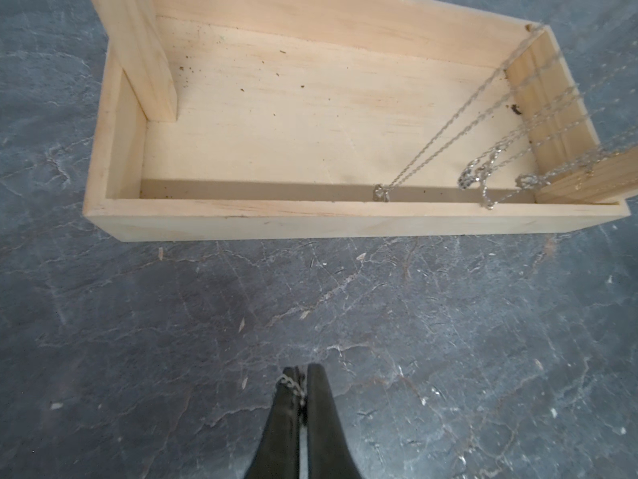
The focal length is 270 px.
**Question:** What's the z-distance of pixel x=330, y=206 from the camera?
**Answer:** ~12.6 centimetres

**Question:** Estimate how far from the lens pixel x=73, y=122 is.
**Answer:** ~13.4 centimetres

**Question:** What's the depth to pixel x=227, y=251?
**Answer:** ~14.2 centimetres

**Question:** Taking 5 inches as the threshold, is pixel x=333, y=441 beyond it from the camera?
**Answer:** no

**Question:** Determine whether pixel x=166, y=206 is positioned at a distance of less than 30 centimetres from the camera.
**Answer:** yes

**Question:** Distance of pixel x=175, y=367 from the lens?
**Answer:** ~12.1 centimetres

